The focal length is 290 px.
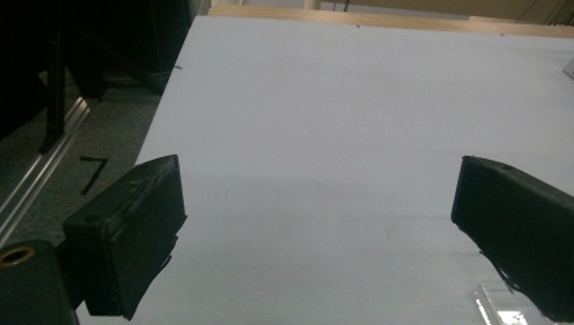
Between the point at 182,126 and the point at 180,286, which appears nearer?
the point at 180,286

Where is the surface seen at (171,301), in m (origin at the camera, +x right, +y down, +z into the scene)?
(-0.053, 0.063, 0.134)

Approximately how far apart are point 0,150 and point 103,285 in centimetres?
135.3

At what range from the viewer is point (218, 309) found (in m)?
0.133

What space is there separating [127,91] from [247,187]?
1.374 meters

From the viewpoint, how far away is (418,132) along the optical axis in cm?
23.7

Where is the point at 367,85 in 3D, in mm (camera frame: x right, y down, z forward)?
(76, -73, 278)

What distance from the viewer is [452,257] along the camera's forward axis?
16.3 cm

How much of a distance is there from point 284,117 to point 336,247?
0.378 feet

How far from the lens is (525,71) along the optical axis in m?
0.329

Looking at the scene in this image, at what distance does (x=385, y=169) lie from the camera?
0.205m

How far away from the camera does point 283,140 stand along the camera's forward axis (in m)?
0.216

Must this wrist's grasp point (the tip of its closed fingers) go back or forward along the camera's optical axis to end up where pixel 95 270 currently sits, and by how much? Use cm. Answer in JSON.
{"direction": "back", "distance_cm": 5.4}

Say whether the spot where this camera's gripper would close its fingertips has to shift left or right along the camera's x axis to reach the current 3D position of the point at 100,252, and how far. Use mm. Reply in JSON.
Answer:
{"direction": "left", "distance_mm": 47}

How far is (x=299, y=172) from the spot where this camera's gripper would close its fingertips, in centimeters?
8.3

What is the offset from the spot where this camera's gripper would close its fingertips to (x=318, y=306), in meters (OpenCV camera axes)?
(0.006, 0.061, 0.025)

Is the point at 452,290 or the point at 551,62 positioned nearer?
the point at 452,290

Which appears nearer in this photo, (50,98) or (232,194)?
(232,194)

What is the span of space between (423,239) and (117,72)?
144.6cm

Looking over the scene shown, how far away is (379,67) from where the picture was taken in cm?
30.6

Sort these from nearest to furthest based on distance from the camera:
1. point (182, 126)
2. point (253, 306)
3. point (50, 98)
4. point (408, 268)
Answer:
point (253, 306) < point (408, 268) < point (182, 126) < point (50, 98)

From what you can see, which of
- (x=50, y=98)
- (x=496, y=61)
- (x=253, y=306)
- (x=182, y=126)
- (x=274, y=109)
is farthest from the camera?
(x=50, y=98)

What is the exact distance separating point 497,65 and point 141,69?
4.111ft

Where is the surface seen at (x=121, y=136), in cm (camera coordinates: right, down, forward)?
(-63.7, -10.2, 112.5)

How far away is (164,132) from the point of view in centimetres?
21.2

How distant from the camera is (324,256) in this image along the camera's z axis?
6.15 inches

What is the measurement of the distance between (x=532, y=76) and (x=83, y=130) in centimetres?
133.0
